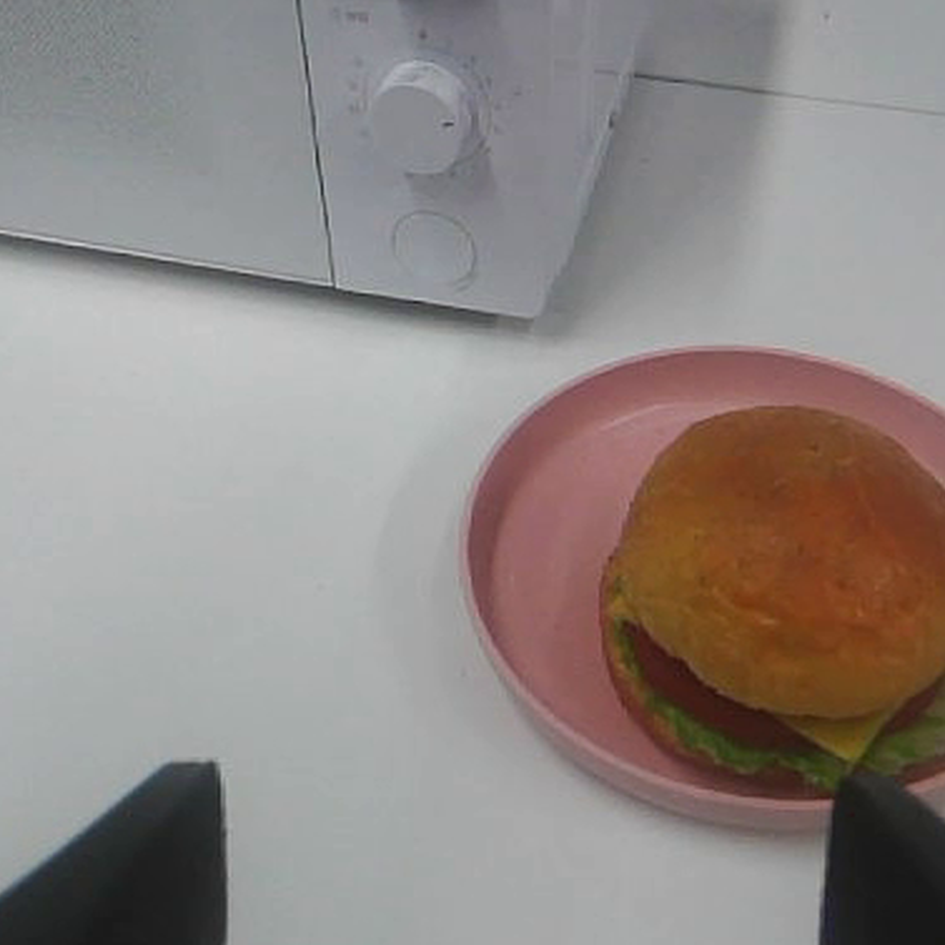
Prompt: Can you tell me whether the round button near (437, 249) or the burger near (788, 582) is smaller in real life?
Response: round button

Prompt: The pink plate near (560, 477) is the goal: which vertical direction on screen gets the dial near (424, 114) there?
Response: down

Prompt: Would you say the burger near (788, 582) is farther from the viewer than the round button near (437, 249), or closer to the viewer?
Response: closer

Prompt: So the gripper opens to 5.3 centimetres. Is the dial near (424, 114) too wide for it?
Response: no

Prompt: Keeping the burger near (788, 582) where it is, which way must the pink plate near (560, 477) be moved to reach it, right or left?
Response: right

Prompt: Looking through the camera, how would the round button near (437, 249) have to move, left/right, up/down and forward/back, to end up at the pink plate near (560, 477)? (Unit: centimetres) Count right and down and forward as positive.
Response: 5.0, 9.6, -4.5

